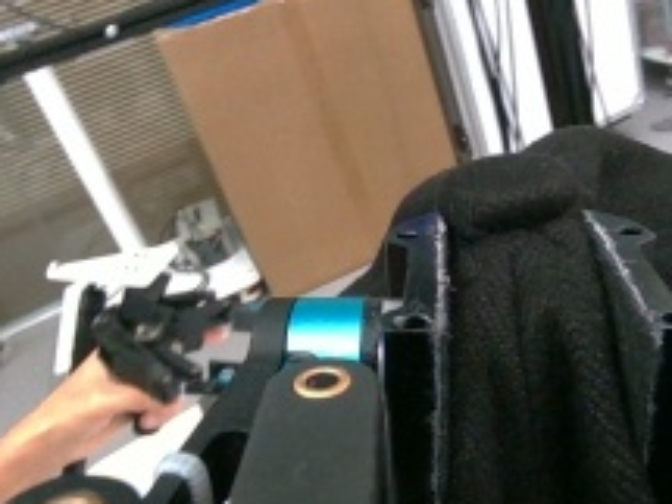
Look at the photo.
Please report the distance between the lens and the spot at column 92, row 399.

53.0 cm

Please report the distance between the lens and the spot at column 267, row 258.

212.3 cm

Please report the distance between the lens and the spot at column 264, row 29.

188.4 cm

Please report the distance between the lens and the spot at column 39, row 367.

239.1 cm

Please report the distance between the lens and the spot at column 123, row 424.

54.7 cm

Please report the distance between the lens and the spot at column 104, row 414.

53.1 cm

